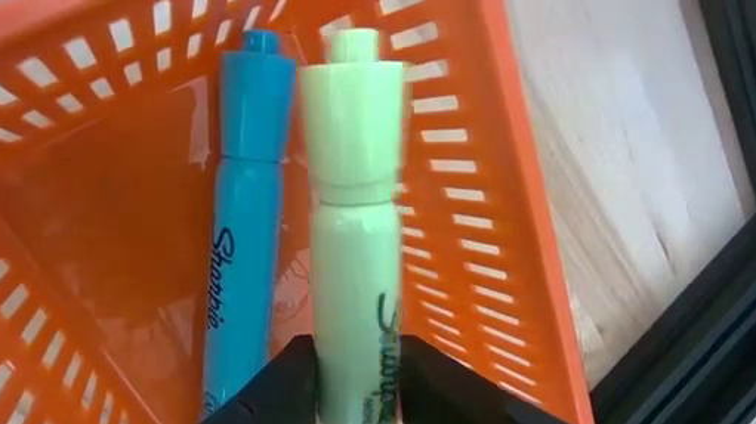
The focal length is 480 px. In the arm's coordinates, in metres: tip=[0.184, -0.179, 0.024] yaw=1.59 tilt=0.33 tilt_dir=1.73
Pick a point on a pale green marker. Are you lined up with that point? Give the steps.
Pale green marker: at (355, 253)
Going straight down, the gripper lands at: (355, 350)
Error right in the image ≈ -0.006 m
Error up in the image ≈ 0.027 m
Image right, in the arm's axes = (cos(yaw), sin(yaw)) = (cos(1.59), sin(1.59)) = (-0.019, 1.000)
Image up, in the arm's axes = (-sin(yaw), cos(yaw)) = (-1.000, -0.019)
Move = error right × image right + error up × image up = -0.006 × (-0.019, 1.000) + 0.027 × (-1.000, -0.019) = (-0.027, -0.007) m
Goal = tip + move = (0.184, -0.179) + (-0.027, -0.007) = (0.157, -0.186) m
Distance to move = √((-0.027)² + (-0.007)²) = 0.028 m
Lined up (within 0.02 m)? 0.028 ≥ 0.02, so no
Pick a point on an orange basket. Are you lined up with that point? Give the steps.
Orange basket: at (42, 192)
Going straight down, the gripper lands at: (355, 350)
Error right in the image ≈ -0.065 m
Error up in the image ≈ 0.033 m
Image right, in the arm's axes = (cos(yaw), sin(yaw)) = (cos(1.59), sin(1.59)) = (-0.019, 1.000)
Image up, in the arm's axes = (-sin(yaw), cos(yaw)) = (-1.000, -0.019)
Move = error right × image right + error up × image up = -0.065 × (-0.019, 1.000) + 0.033 × (-1.000, -0.019) = (-0.032, -0.066) m
Goal = tip + move = (0.184, -0.179) + (-0.032, -0.066) = (0.152, -0.245) m
Distance to move = √((-0.032)² + (-0.066)²) = 0.073 m
Lined up (within 0.02 m)? 0.073 ≥ 0.02, so no
